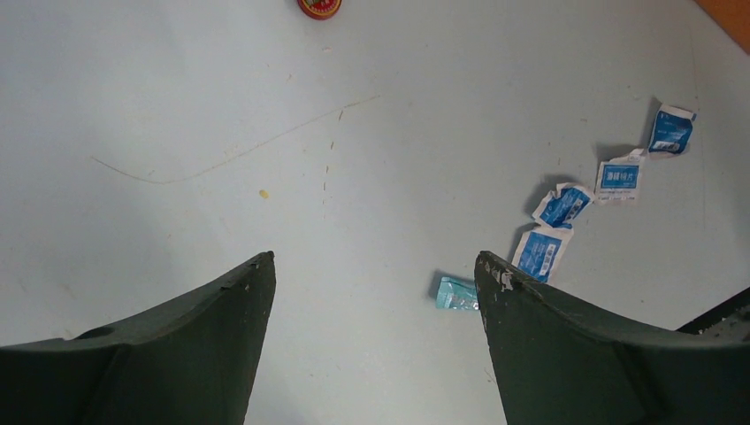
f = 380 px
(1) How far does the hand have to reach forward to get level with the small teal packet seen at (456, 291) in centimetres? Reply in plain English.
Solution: Moving straight along its axis, the tool tip reaches the level of the small teal packet seen at (456, 291) after 5.9 centimetres.
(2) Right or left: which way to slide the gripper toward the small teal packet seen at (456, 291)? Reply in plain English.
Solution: To reach the small teal packet seen at (456, 291), the hand has to go right.
